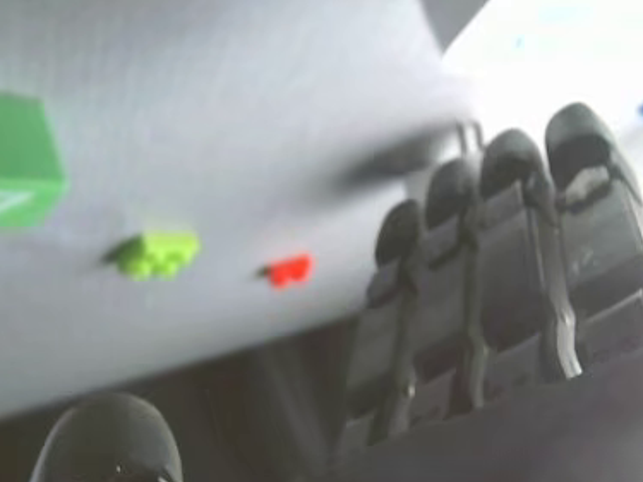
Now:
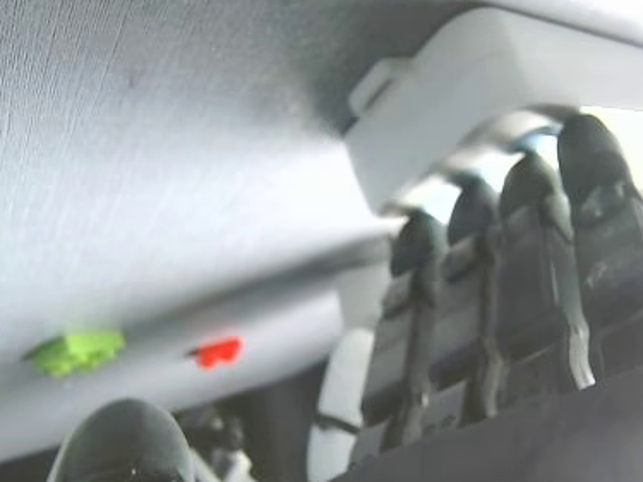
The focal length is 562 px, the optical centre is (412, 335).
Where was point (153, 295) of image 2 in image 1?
[224, 188]
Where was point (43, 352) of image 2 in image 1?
[124, 252]
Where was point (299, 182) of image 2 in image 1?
[366, 41]
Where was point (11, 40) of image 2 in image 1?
out of view
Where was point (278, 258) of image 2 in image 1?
[345, 148]
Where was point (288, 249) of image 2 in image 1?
[355, 137]
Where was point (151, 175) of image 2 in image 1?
[216, 20]
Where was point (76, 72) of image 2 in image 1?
out of view
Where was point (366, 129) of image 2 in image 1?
out of view
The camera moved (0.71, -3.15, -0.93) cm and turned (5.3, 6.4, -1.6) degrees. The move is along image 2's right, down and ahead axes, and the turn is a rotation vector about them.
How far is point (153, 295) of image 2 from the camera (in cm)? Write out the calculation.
Match in image 1: (224, 188)
Lens distortion: small
Without the rotation = (224, 188) rotated by (-5.3, -6.4, 1.6) degrees = (160, 231)
Parallax in y = 231 − 295 = -64 px
Pixels from centre = 231 − 335 = -104 px
Depth = (focal length × move down − pixels from centre × move ahead) ÷ parallax = (562 × (-3.15) − (-104) × (-0.93)) ÷ (-64) = (-1770.3 − 96.72) ÷ (-64) = -1867.02 ÷ (-64) = 29.2 cm
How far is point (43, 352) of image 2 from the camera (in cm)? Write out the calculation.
Match in image 1: (124, 252)
Lens distortion: small
Without the rotation = (124, 252) rotated by (-5.3, -6.4, 1.6) degrees = (45, 292)
Parallax in y = 292 − 352 = -60 px
Pixels from centre = 292 − 335 = -43 px
Depth = (focal length × move down − pixels from centre × move ahead) ÷ parallax = (562 × (-3.15) − (-43) × (-0.93)) ÷ (-60) = (-1770.3 − 39.99) ÷ (-60) = -1810.29 ÷ (-60) = 30.2 cm
